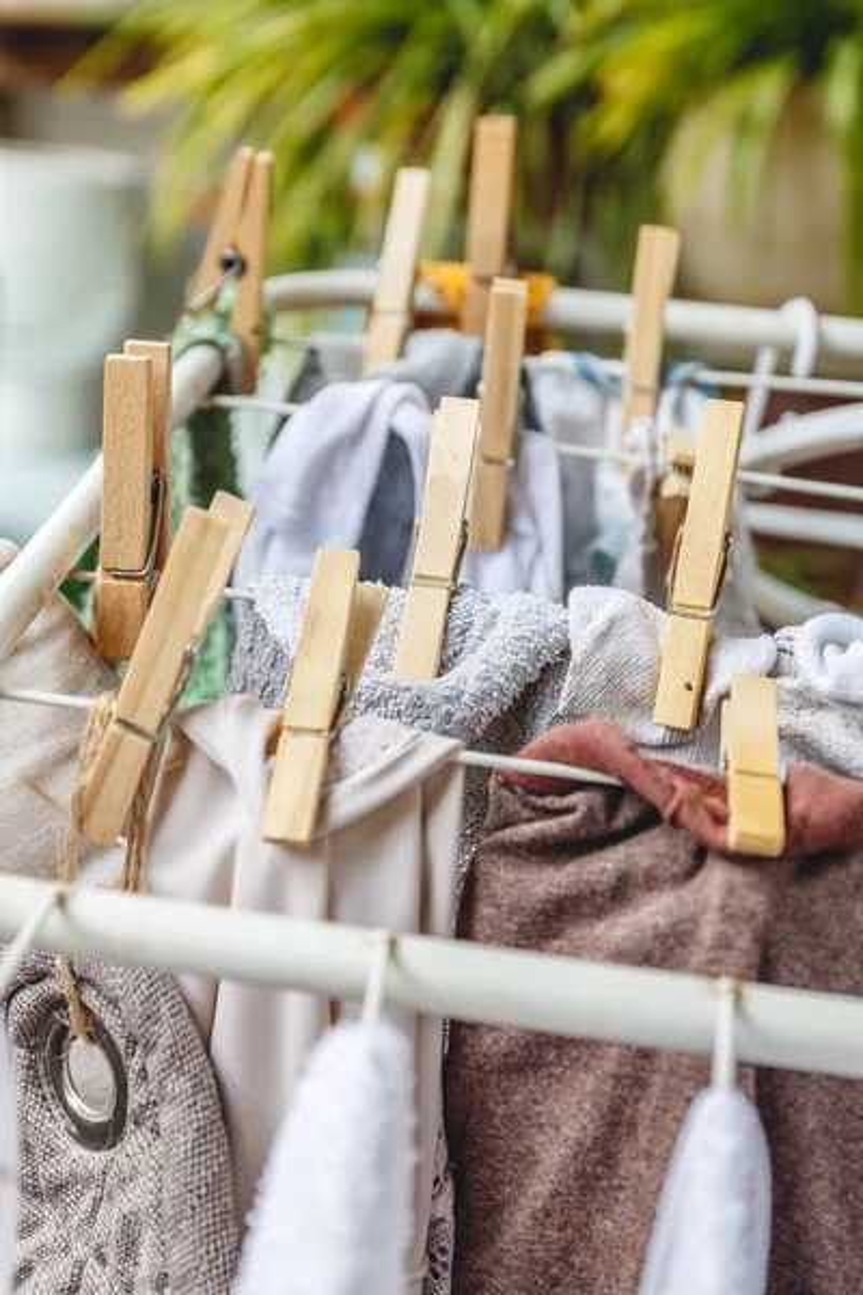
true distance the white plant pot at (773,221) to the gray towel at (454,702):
41.4 cm
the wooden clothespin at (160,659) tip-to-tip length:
7.3 cm
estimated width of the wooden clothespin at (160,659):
1.2 cm
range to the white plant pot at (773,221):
82.9 cm
